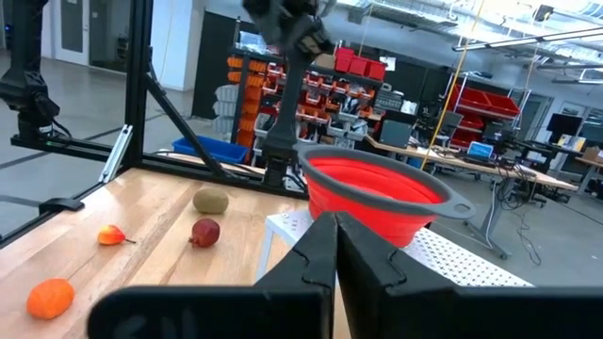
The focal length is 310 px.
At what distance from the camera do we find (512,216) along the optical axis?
3.841 m

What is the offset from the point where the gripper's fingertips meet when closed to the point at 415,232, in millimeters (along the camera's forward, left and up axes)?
(239, -118, -52)

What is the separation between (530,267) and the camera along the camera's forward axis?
2.631 meters

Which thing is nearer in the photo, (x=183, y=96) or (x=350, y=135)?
(x=350, y=135)

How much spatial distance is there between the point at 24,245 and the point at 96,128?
10.957ft

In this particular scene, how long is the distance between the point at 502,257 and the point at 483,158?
93.8 centimetres

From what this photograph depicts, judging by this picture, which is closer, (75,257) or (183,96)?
(75,257)

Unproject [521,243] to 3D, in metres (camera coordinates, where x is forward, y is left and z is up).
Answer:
(3.099, -2.250, -0.747)

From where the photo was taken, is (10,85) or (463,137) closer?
(10,85)

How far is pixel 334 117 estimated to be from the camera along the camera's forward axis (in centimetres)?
236.7

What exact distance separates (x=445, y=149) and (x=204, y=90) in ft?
10.699

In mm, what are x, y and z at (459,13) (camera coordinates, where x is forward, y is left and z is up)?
(4806, -2496, 2510)

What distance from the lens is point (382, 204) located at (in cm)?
30.1

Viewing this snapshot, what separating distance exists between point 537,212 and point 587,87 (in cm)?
228.3

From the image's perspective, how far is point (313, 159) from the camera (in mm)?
436

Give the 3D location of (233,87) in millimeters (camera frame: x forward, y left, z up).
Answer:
(2697, 619, 744)

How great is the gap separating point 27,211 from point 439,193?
2370 millimetres

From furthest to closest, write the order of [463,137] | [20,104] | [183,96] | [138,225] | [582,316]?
1. [183,96]
2. [463,137]
3. [20,104]
4. [138,225]
5. [582,316]

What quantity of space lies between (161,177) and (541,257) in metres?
3.452

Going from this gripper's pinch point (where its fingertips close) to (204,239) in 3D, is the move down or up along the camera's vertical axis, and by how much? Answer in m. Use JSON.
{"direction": "down", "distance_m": 0.097}

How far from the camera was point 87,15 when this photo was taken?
16.067 feet

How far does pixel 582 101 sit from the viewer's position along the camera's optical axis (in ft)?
15.707

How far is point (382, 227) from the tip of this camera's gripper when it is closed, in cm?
23.3

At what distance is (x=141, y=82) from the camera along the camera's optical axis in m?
0.696

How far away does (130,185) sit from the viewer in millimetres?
668

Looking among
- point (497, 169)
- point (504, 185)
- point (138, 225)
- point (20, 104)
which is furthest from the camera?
point (504, 185)

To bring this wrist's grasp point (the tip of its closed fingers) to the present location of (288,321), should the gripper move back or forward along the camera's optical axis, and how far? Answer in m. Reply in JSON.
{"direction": "back", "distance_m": 0.074}
